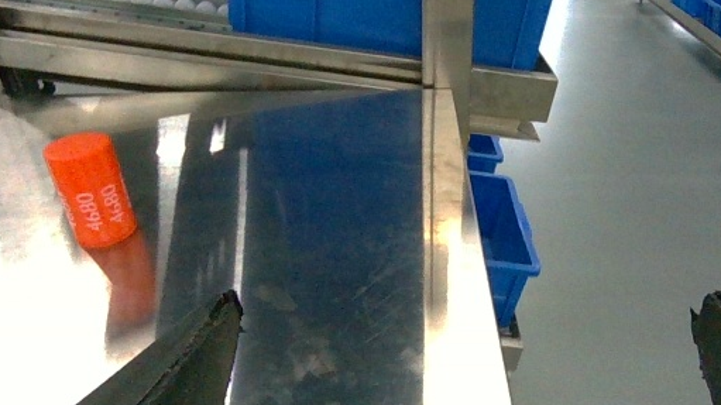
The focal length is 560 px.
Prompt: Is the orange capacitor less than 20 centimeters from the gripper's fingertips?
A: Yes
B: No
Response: B

